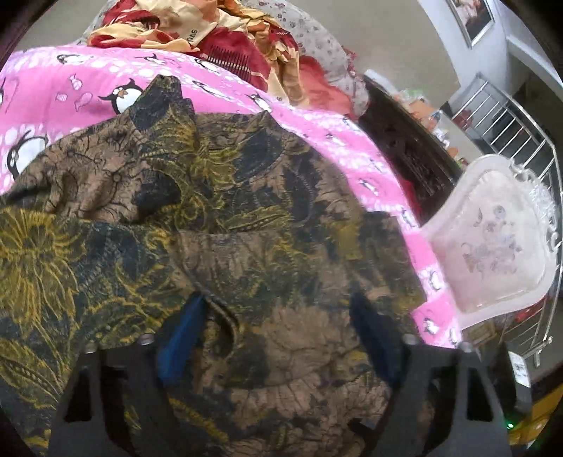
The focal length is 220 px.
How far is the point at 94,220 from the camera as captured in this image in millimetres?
97

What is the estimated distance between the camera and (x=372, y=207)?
331 millimetres

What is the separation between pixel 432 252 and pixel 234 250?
0.444 meters

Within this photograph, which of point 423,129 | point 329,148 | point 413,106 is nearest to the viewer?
point 329,148

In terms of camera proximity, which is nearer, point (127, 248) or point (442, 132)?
point (127, 248)

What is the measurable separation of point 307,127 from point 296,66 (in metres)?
0.458

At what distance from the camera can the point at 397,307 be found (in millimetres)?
222

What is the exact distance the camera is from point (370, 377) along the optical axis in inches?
6.21

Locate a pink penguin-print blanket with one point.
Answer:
[88,84]

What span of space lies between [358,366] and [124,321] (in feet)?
0.601

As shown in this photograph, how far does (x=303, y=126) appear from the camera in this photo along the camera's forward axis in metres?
0.367

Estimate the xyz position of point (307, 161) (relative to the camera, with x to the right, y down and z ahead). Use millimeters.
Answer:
(32, -83, 230)

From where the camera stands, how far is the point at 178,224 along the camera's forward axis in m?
0.127

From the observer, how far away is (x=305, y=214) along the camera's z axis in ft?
0.686

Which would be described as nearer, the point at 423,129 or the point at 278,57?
the point at 278,57

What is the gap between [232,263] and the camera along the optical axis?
0.453ft

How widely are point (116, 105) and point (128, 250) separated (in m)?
0.134

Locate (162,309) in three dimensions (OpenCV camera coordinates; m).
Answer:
(-0.062, 0.039, 0.099)
